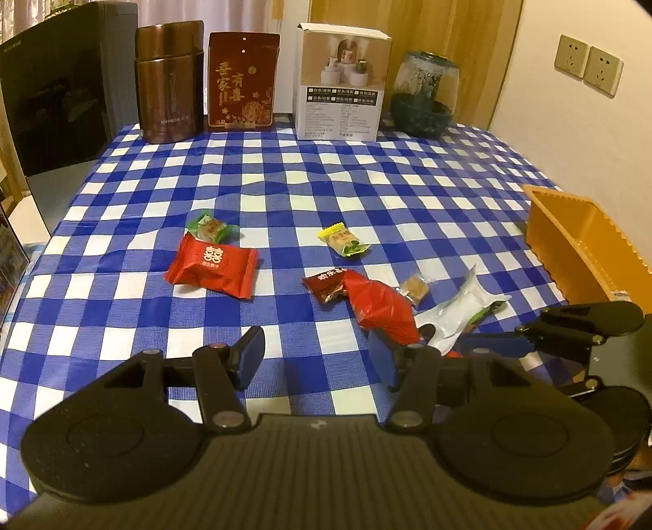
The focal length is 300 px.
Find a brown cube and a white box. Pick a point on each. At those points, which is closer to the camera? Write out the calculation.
Brown cube: at (414, 288), depth ≈ 24.8 cm
White box: at (340, 82), depth ≈ 40.1 cm
Compare the depths: 24.8 < 40.1
Closer to the camera: brown cube
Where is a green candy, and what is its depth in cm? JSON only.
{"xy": [210, 228], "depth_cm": 26.6}
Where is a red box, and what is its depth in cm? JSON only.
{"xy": [243, 80], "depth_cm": 39.9}
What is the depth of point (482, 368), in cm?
7.7
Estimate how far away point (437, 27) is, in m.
0.463
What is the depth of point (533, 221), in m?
0.302
